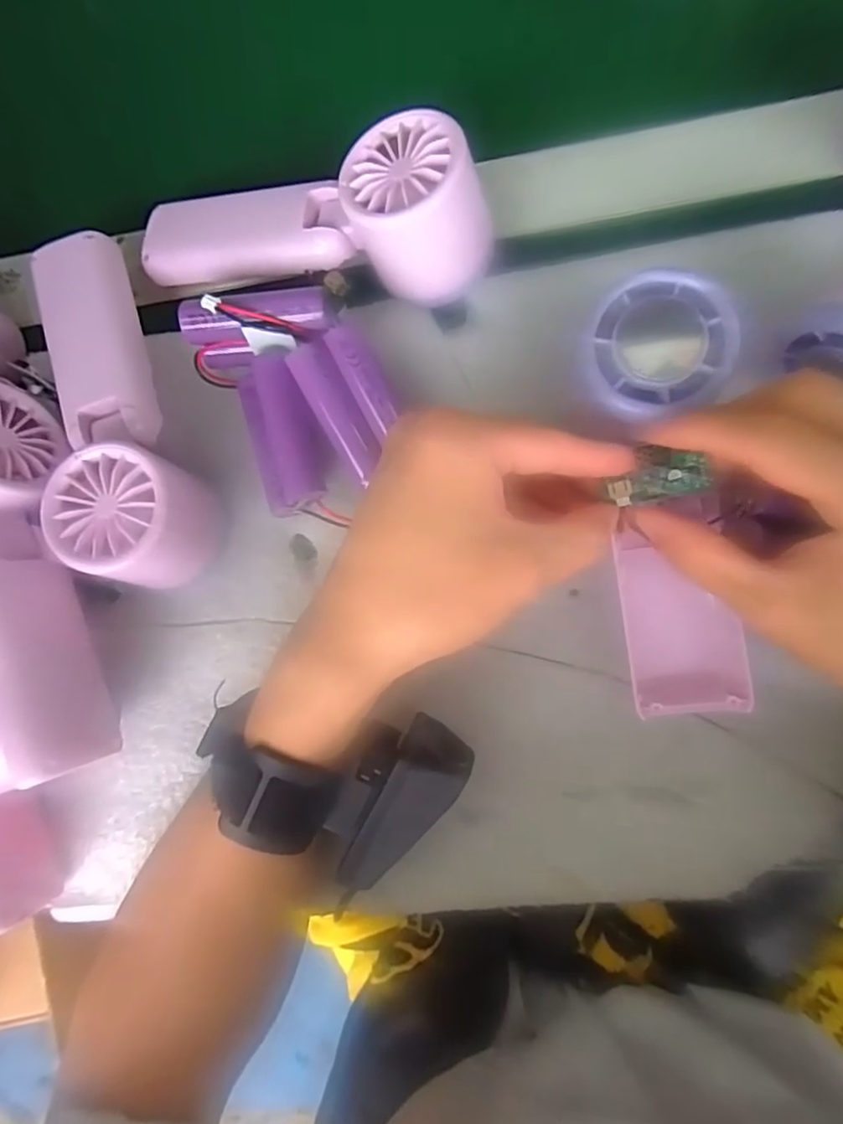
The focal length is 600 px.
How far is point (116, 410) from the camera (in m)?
0.24
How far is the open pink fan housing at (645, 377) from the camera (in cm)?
22.7
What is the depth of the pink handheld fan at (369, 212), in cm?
27.4
